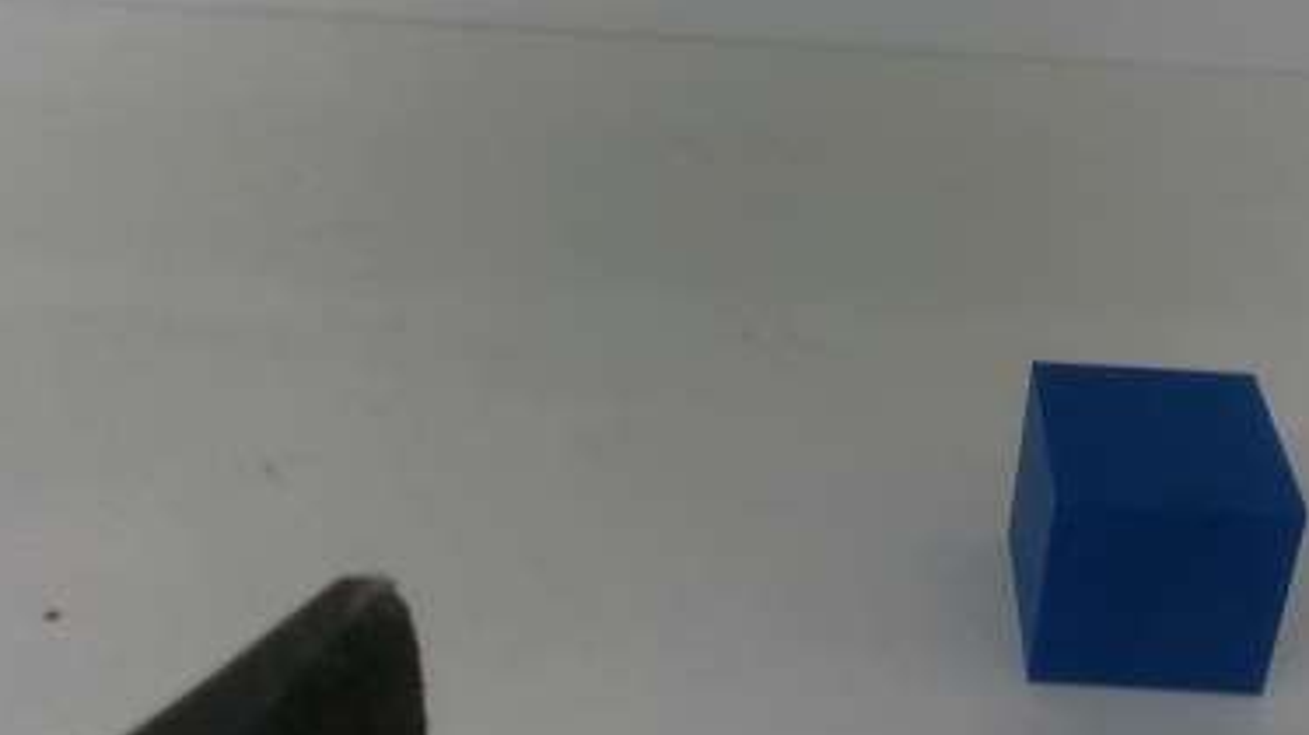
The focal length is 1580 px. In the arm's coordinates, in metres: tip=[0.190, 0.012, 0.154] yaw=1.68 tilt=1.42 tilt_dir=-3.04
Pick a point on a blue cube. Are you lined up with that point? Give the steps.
Blue cube: at (1142, 523)
Going straight down, the gripper lands: below the image
Offset right in the image ≈ 0.065 m
Offset up in the image ≈ 0.165 m
Image right, in the arm's axes = (cos(yaw), sin(yaw)) = (cos(1.68), sin(1.68)) = (-0.109, 0.994)
Image up, in the arm's axes = (-sin(yaw), cos(yaw)) = (-0.994, -0.109)
Move = offset right × image right + offset up × image up = 0.065 × (-0.109, 0.994) + 0.165 × (-0.994, -0.109) = (-0.171, 0.047) m
Goal = tip + move = (0.190, 0.012) + (-0.171, 0.047) = (0.019, 0.059) m
Length of the move = √((-0.171)² + 0.047²) = 0.177 m
Lined up (within 0.02 m)? 0.177 ≥ 0.02, so no
